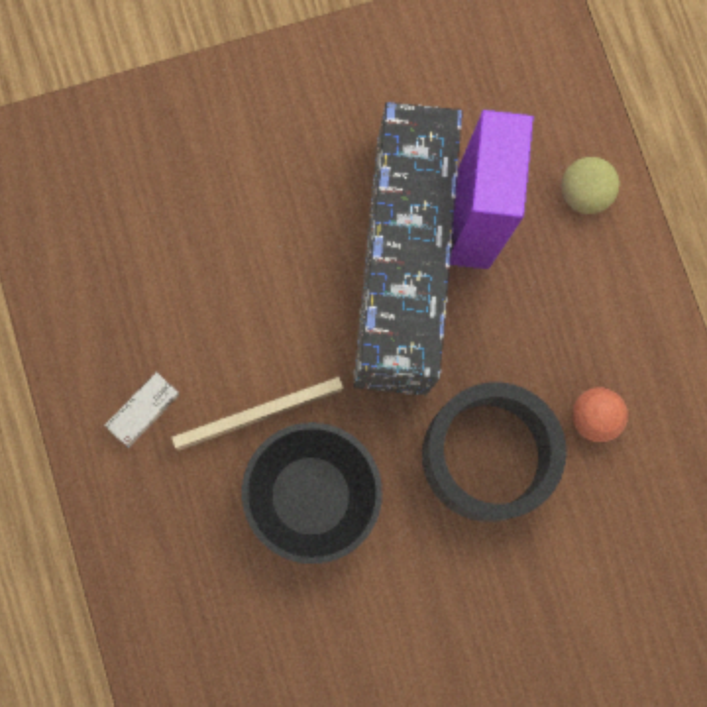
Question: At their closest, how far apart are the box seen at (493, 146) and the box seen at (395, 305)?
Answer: 0.5 cm

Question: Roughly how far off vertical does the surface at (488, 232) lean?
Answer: 0°

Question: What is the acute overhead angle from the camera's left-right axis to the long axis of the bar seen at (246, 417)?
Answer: 21°

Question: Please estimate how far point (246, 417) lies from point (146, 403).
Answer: 7.5 cm

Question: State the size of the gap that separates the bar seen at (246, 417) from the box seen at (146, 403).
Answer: 2.1 cm

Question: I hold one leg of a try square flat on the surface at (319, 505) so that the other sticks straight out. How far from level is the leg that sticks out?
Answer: 90°

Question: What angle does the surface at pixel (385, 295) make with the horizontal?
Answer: 0°

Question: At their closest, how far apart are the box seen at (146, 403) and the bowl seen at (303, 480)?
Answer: 7.8 cm

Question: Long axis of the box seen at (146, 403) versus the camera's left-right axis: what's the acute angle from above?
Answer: 47°

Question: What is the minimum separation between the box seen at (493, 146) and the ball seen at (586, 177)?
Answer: 4.6 cm

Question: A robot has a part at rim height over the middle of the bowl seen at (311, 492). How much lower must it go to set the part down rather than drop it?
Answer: 4.0 cm

